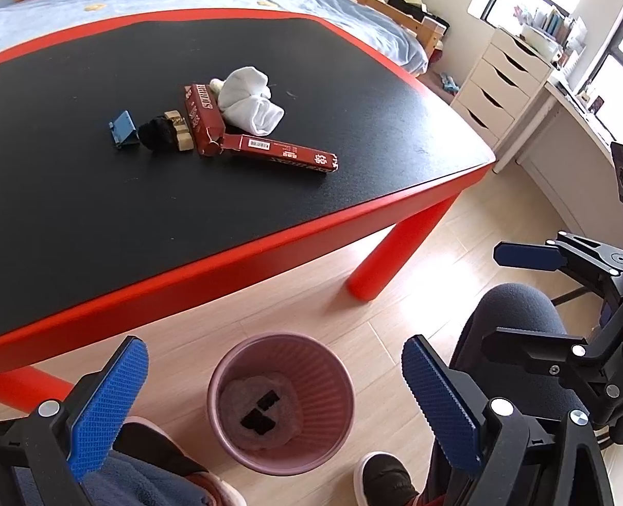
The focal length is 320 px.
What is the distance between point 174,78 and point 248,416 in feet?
1.810

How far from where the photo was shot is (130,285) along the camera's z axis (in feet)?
0.515

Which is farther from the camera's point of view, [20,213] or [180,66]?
[180,66]

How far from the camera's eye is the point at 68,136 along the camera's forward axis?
196 mm

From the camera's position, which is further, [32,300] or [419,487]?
[419,487]

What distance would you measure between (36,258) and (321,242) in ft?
0.659

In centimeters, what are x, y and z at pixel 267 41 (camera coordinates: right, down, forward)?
(-5.7, -31.6, 39.5)

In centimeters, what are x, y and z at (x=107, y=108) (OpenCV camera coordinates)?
(-18.4, -13.6, 22.6)

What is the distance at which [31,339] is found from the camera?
0.123m

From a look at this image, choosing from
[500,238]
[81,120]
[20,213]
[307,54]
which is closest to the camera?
[20,213]

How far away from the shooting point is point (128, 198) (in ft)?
0.609

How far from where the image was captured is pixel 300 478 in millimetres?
506

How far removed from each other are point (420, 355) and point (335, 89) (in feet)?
1.143

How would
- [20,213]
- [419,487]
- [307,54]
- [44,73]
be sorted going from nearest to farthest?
[20,213] < [44,73] < [307,54] < [419,487]

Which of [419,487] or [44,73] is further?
[419,487]

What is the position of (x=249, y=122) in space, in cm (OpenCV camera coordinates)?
(-4.7, -10.4, 23.2)

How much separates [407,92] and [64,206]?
461 mm

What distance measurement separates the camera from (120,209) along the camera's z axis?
17.9 centimetres

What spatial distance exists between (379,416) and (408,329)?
24.0 cm

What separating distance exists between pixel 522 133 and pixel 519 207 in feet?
1.253

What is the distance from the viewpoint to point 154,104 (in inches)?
9.69

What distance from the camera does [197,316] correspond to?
0.622 metres

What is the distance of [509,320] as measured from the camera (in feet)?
0.933
